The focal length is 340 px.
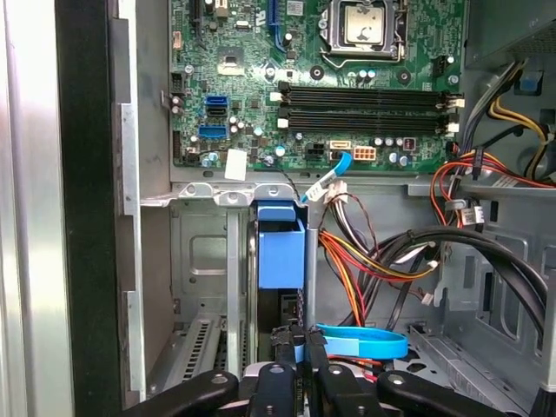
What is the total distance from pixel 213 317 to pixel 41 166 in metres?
0.215

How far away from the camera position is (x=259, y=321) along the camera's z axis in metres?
0.165

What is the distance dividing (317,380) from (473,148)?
0.950 ft

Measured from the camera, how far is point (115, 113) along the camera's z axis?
0.136 meters

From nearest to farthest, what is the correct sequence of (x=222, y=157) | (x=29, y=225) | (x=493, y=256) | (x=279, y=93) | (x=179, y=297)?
(x=29, y=225)
(x=493, y=256)
(x=279, y=93)
(x=222, y=157)
(x=179, y=297)

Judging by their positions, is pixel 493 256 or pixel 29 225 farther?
pixel 493 256

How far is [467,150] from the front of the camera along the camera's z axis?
0.295 meters

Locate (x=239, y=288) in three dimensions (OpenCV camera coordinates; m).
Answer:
(-0.018, 0.036, 0.163)

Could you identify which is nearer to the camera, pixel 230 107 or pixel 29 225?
pixel 29 225

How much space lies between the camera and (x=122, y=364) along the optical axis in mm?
143

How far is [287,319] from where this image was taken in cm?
16.5

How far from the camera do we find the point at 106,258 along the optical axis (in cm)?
13.7

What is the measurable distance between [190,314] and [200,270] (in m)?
0.041

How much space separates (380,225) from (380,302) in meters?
0.076

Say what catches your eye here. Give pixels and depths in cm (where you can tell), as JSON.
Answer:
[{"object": "blue flat cable", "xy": [360, 340]}, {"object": "disk", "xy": [282, 251], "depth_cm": 15.8}]

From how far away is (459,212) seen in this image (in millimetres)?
284

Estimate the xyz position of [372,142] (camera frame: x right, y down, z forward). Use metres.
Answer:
(0.081, -0.061, 0.295)

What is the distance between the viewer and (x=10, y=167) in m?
0.130
